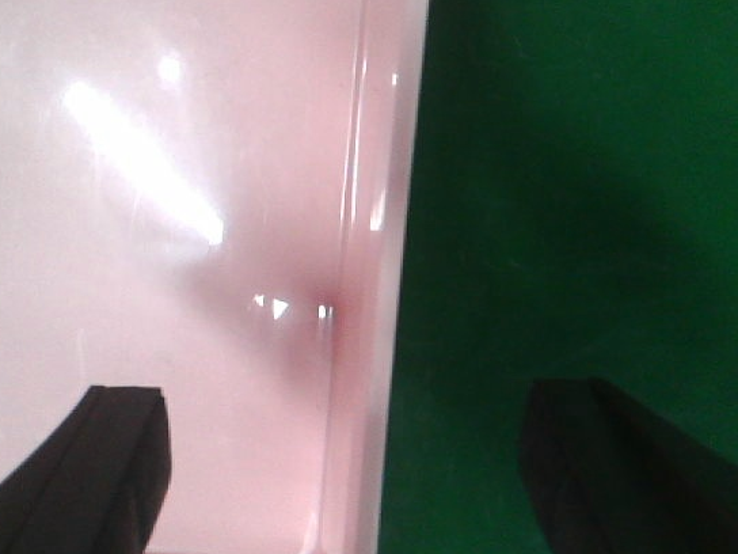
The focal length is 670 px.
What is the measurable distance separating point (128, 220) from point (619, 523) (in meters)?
0.177

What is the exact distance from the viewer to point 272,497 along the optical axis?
0.230 m

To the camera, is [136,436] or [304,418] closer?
[136,436]

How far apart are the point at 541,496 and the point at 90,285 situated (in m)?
0.164

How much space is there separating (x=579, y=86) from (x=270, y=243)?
0.111 metres

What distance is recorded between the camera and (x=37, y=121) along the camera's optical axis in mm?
214

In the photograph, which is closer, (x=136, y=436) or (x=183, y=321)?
(x=136, y=436)

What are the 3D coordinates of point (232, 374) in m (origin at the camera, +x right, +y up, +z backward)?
(-0.045, -0.032, -0.222)

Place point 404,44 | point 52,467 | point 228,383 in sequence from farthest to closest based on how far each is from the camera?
1. point 228,383
2. point 404,44
3. point 52,467

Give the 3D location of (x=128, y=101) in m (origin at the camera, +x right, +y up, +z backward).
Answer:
(-0.078, 0.057, -0.213)

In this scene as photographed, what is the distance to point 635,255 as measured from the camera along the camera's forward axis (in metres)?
0.223

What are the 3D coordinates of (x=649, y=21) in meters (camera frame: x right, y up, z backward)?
(0.088, 0.080, -0.211)

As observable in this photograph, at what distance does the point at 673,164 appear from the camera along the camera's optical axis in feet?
0.715

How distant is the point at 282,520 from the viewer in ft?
0.761

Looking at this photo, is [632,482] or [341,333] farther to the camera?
[341,333]

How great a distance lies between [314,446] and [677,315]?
0.419ft

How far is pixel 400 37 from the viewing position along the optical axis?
7.86 inches

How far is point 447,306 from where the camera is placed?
225 millimetres

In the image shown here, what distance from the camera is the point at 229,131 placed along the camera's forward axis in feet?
0.698

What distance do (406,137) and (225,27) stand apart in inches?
2.64

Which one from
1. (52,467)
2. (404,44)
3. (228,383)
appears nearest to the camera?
(52,467)

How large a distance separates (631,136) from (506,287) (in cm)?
6.2

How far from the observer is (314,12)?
0.682 ft
